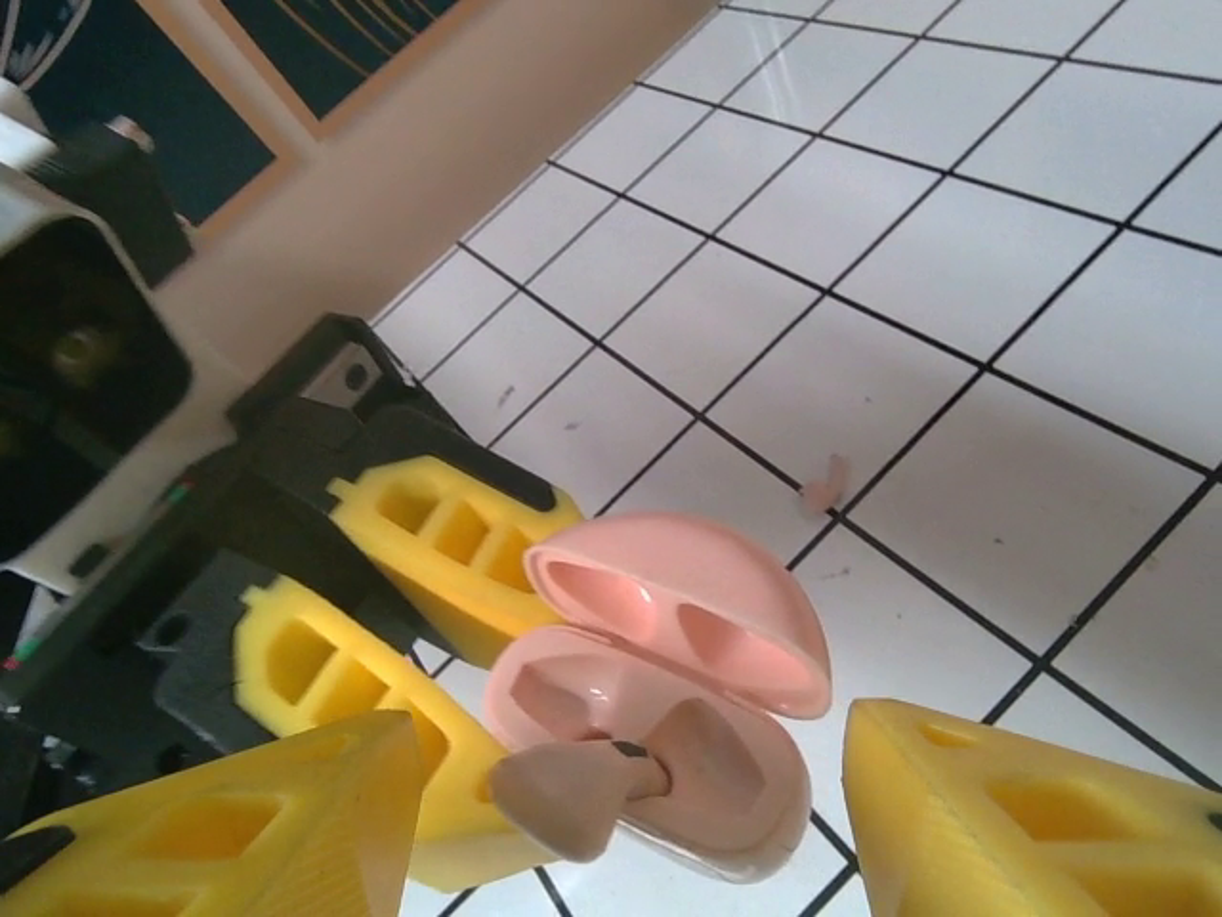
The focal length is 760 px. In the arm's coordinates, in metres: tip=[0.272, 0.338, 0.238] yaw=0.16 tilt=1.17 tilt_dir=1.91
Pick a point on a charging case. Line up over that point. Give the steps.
Charging case: at (690, 640)
Going straight down, the gripper lands at: (662, 771)
Gap right in the image ≈ 0.007 m
Gap up in the image ≈ 0.015 m
Image right, in the arm's axes = (cos(yaw), sin(yaw)) = (cos(0.16), sin(0.16)) = (0.987, 0.159)
Image up, in the arm's axes = (-sin(yaw), cos(yaw)) = (-0.159, 0.987)
Move = gap right × image right + gap up × image up = 0.007 × (0.987, 0.159) + 0.015 × (-0.159, 0.987) = (0.005, 0.016) m
Target = tip + move = (0.272, 0.338) + (0.005, 0.016) = (0.277, 0.354) m
Distance to move = √(0.005² + 0.016²) = 0.017 m
Lined up before the move (within 0.02 m)? 0.017 < 0.02, so yes
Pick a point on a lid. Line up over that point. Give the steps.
Lid: at (680, 587)
Going straight down, the gripper lands at: (662, 771)
Gap right in the image ≈ 0.010 m
Gap up in the image ≈ 0.018 m
Image right, in the arm's axes = (cos(yaw), sin(yaw)) = (cos(0.16), sin(0.16)) = (0.987, 0.159)
Image up, in the arm's axes = (-sin(yaw), cos(yaw)) = (-0.159, 0.987)
Move = gap right × image right + gap up × image up = 0.010 × (0.987, 0.159) + 0.018 × (-0.159, 0.987) = (0.007, 0.019) m
Target = tip + move = (0.272, 0.338) + (0.007, 0.019) = (0.279, 0.357) m
Distance to move = √(0.007² + 0.019²) = 0.02025 m
Lined up before the move (within 0.02 m)? 0.02025 ≥ 0.02, so no
